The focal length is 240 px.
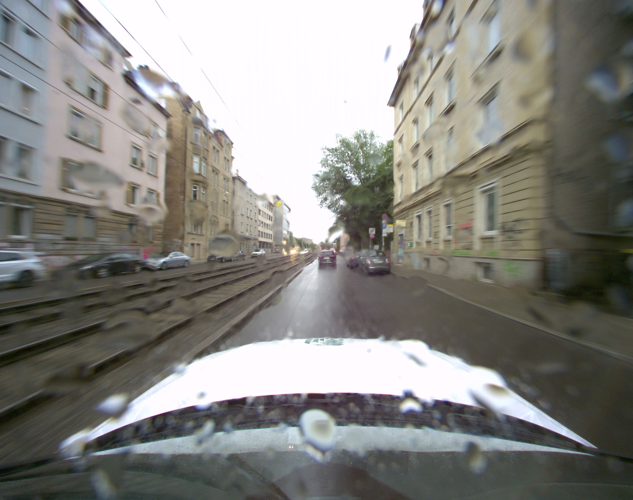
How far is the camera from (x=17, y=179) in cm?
1249

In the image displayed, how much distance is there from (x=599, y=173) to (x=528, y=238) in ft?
9.36

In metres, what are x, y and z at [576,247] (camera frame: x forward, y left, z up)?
(6.78, -7.32, 0.03)

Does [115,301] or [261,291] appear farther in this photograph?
[261,291]

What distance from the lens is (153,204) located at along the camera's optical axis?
2279cm

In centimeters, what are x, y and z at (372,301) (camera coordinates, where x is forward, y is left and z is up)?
(699, -152, -154)

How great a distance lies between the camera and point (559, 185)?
731 cm

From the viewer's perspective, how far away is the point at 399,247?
20596 millimetres

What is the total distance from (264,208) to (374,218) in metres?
51.6

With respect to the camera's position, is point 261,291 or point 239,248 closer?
point 261,291

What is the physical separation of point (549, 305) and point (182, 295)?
10304 millimetres

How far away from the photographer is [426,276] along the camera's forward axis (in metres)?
11.5

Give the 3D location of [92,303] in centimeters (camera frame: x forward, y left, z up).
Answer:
(681, 655, -157)

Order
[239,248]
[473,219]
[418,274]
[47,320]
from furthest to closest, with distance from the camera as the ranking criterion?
[239,248]
[418,274]
[473,219]
[47,320]

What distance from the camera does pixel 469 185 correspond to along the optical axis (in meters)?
10.3

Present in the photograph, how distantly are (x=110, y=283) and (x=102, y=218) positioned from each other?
392 inches

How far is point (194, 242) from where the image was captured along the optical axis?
97.2 ft

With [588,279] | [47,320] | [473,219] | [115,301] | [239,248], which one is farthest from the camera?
[239,248]

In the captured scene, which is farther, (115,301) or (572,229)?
(572,229)

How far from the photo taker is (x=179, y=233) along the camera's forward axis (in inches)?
1079

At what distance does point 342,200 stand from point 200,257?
20.7 metres

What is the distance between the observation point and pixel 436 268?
13.1 meters

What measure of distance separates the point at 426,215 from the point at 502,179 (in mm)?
6648
